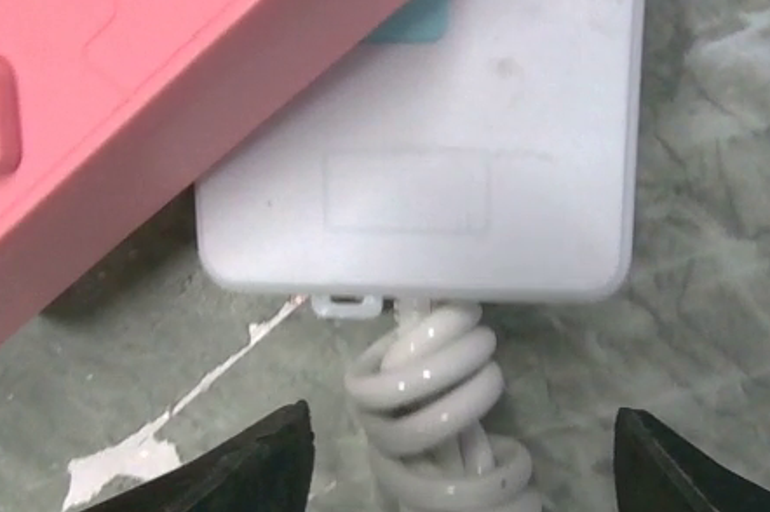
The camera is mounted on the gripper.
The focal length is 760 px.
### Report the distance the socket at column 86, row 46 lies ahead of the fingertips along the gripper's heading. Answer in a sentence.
The forward offset of the socket at column 86, row 46 from the gripper's fingertips along the tool axis is 0.009 metres.

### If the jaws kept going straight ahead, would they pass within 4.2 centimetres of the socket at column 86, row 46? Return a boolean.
False

